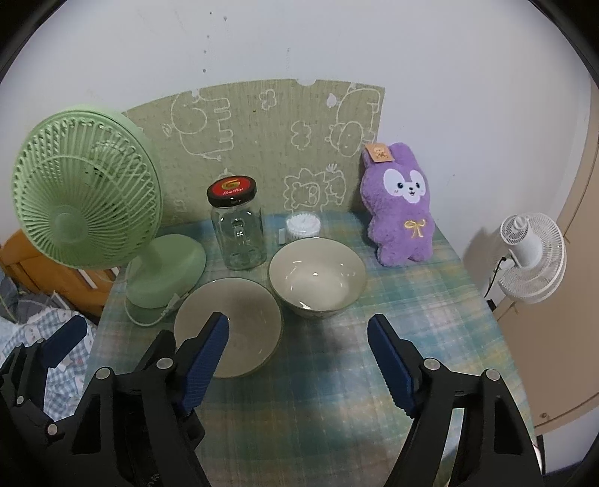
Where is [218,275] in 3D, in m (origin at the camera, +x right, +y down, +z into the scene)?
(-0.135, 0.032, 0.374)

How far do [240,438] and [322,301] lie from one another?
0.213m

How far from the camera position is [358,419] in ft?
0.707

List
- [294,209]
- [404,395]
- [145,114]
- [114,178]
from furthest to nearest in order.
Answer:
[294,209]
[145,114]
[114,178]
[404,395]

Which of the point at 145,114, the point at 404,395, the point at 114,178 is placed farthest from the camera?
the point at 145,114

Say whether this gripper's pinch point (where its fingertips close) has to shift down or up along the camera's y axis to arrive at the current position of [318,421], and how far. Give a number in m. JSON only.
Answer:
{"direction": "down", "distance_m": 0.154}

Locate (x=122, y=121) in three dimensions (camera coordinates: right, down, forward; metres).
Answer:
(-0.159, -0.122, 0.135)

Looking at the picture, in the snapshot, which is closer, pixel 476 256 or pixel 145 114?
pixel 145 114

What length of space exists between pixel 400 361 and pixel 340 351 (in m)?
0.224

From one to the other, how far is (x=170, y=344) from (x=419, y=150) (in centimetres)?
50.9

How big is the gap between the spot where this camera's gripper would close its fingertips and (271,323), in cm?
13.1

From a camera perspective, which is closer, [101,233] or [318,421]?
[101,233]

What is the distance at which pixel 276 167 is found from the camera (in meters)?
0.403

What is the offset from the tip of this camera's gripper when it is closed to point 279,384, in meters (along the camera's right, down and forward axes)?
(-0.024, 0.120, 0.122)

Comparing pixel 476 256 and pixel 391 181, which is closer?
pixel 391 181

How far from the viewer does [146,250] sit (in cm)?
32.6

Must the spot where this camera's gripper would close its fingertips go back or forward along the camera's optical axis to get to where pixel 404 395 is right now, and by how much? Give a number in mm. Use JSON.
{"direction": "back", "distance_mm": 64}

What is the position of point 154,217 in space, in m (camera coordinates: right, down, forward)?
(-0.161, -0.044, 0.221)

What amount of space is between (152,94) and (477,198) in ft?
2.617

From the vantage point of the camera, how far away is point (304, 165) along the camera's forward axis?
16.01 inches

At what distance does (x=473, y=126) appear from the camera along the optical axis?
0.346 meters

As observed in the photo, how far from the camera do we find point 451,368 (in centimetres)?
24.6

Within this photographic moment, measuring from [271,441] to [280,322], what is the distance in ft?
0.475

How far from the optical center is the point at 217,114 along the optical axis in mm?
316

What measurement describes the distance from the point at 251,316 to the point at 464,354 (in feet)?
1.043

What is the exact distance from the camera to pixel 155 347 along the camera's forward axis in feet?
0.332

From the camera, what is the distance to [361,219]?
18.57 inches
